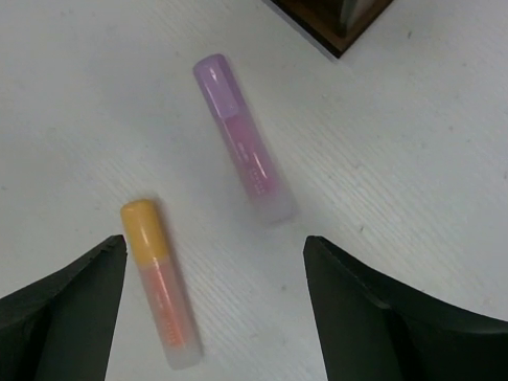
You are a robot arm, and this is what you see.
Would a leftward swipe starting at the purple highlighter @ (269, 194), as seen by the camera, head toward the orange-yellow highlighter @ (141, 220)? yes
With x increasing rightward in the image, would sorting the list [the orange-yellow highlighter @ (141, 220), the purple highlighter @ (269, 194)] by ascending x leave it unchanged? yes
